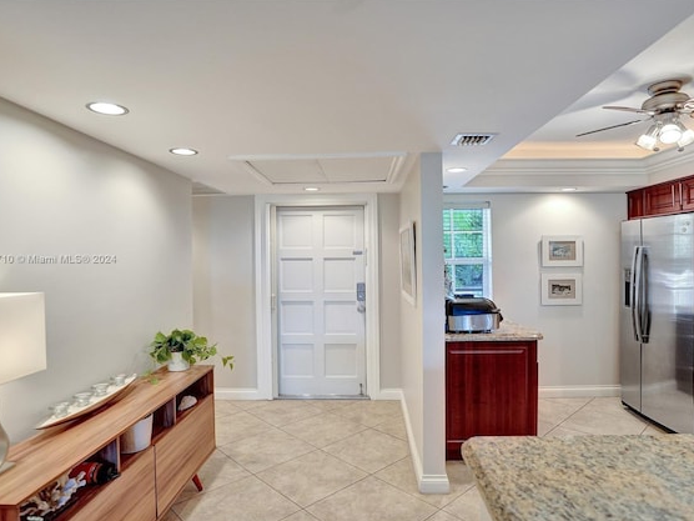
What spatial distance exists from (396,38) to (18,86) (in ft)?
4.74

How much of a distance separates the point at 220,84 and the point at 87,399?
1.60 meters

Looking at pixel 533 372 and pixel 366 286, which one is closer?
pixel 533 372

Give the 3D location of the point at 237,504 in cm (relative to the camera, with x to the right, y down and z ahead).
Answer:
(-67, 150, 233)

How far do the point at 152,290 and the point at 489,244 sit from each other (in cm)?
319

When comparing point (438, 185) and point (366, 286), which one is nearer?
point (438, 185)

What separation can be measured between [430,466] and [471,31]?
7.86 ft

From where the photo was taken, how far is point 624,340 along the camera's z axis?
11.7 feet

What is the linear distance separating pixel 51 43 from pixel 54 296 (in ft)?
3.87

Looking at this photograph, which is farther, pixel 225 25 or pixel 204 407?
pixel 204 407

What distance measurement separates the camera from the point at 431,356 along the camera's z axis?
239 cm

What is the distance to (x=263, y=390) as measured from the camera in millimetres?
4037

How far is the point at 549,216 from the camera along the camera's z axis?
3905mm

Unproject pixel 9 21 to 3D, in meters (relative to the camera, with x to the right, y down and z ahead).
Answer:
(-0.94, -0.67, 1.07)

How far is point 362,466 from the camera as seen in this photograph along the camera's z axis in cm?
271

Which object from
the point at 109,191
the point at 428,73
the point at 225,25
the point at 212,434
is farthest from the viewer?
the point at 212,434

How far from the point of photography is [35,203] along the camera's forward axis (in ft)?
5.71

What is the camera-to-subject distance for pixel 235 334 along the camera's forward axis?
4.04 m

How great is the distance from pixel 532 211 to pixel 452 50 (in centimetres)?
317

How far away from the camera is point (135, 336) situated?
2.42 meters

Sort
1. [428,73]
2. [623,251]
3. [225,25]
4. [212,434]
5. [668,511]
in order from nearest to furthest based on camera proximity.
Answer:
1. [668,511]
2. [225,25]
3. [428,73]
4. [212,434]
5. [623,251]

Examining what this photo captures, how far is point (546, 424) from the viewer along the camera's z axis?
332 cm

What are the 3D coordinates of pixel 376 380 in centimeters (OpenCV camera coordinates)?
(32, 127, 398)
